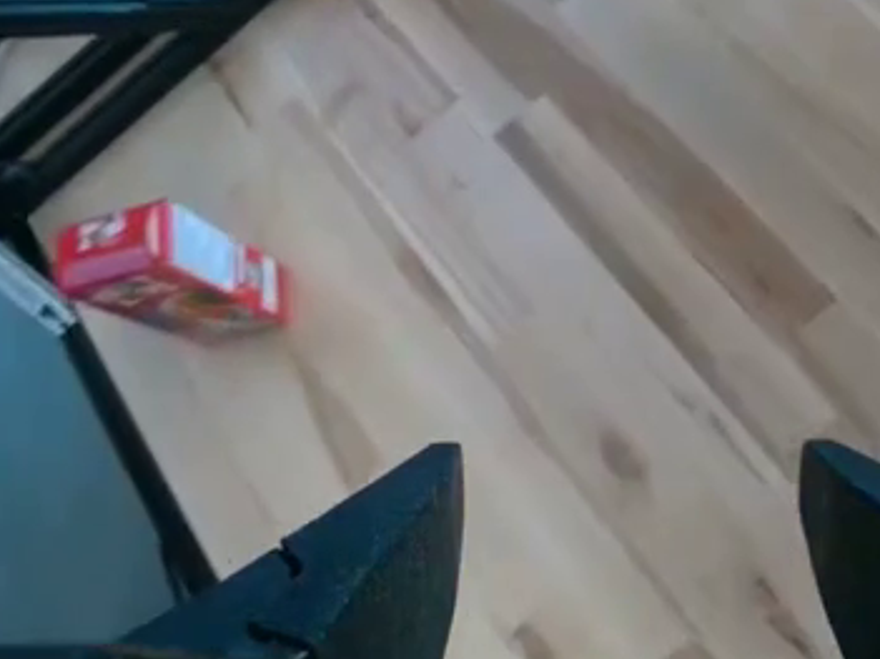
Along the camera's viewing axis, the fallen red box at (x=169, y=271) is 44.9 cm out.
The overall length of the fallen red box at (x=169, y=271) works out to 13.9 cm.
